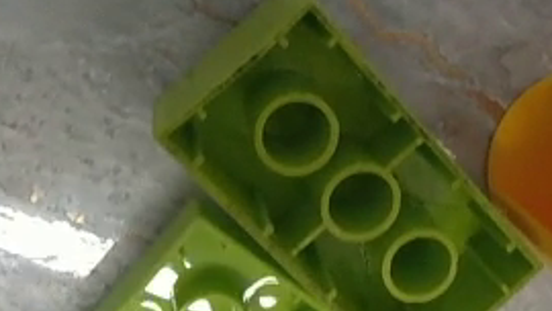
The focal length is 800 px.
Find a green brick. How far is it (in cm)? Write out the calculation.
Location: (283, 121)
Endpoints: (272, 253), (418, 121)
Size in pixels = √((418 − 272)² + (253 − 121)²) = 197 px
Physical size ≈ 3.1 cm
Distance = focal length × physical size ÷ size in pixels = 800 × 3.1 ÷ 197 = 12.6 cm
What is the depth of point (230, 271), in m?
0.14
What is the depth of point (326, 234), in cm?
13.6
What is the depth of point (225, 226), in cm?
13.5
